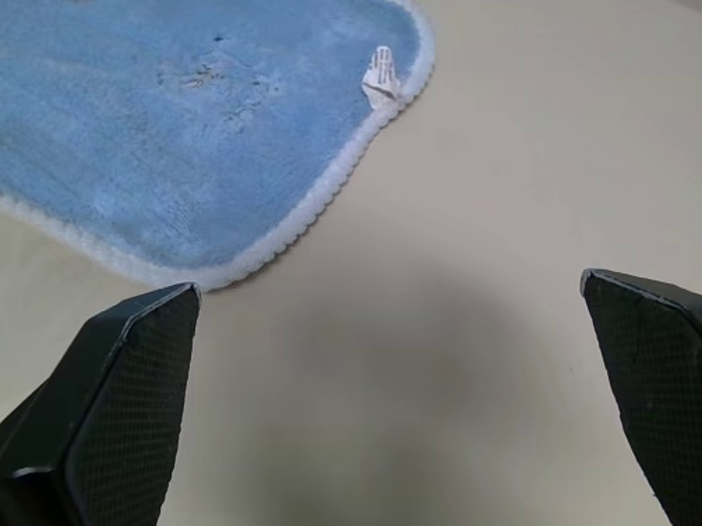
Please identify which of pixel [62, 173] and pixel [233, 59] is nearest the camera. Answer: pixel [62, 173]
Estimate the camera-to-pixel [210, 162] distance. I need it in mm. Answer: 214
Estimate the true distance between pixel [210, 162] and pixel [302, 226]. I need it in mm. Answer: 46
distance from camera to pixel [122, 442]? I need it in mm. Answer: 67
